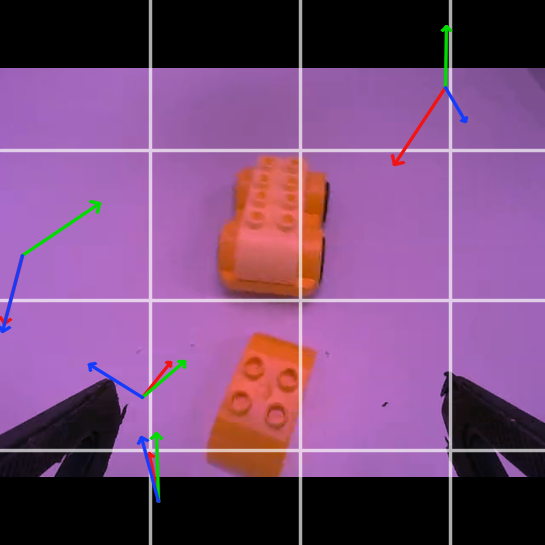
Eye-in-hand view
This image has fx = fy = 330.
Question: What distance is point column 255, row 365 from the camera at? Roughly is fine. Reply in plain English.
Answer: That's 6 inches.

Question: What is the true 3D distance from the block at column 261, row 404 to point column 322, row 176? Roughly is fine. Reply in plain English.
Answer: Approximately 5 inches.

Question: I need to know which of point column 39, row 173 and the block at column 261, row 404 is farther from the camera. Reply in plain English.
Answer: Point column 39, row 173 sits farther back.

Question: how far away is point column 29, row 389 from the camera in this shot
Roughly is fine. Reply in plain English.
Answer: Roughly 6 inches from the viewpoint.

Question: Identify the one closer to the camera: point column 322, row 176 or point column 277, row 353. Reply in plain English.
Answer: The closer one is point column 277, row 353.

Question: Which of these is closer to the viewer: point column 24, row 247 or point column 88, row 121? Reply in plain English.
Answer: Point column 24, row 247, it seems.

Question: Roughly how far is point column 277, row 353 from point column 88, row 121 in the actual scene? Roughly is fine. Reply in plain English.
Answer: About 11 inches.

